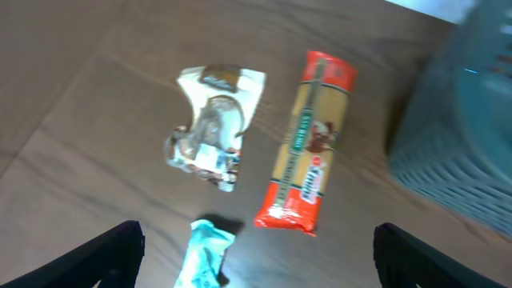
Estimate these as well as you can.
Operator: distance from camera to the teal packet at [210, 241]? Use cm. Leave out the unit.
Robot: 38.3
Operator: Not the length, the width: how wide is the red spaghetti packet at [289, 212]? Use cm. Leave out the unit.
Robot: 8.0
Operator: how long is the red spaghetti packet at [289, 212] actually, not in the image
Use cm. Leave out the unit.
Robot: 30.4
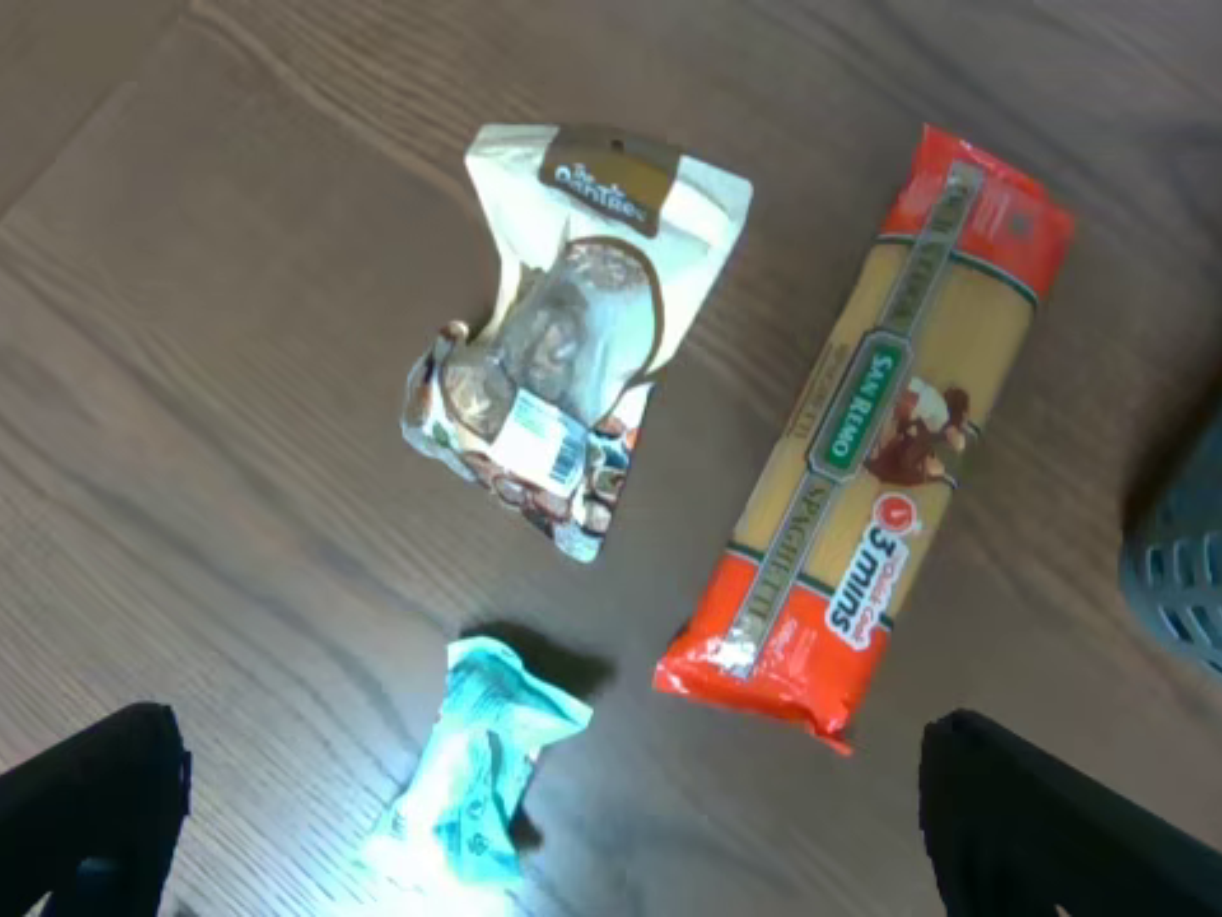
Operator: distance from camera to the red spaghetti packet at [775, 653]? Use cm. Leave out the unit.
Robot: 38.6
